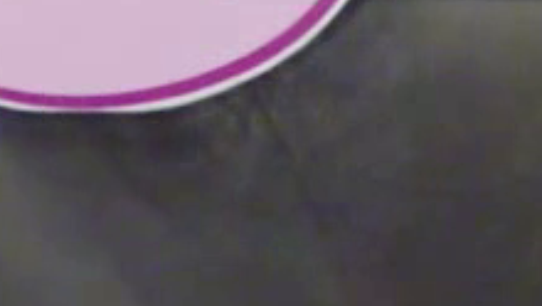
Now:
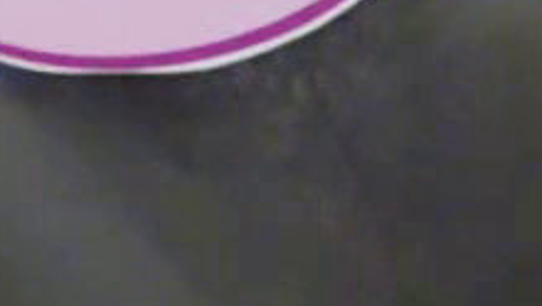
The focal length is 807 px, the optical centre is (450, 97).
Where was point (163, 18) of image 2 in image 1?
[129, 59]
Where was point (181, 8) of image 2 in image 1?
[145, 50]
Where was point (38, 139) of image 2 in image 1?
[17, 171]
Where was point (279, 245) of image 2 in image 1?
[243, 275]
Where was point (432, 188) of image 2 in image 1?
[387, 220]
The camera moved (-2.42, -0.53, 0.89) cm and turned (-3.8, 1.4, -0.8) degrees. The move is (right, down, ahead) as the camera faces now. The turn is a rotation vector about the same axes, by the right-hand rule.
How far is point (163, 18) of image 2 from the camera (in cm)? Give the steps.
Same point in image 1: (129, 59)
Lens distortion: too large to triangulate
Depth by eye ≈ 27.1 cm
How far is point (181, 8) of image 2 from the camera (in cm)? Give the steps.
Same point in image 1: (145, 50)
Lens distortion: too large to triangulate
Depth by eye ≈ 27.1 cm
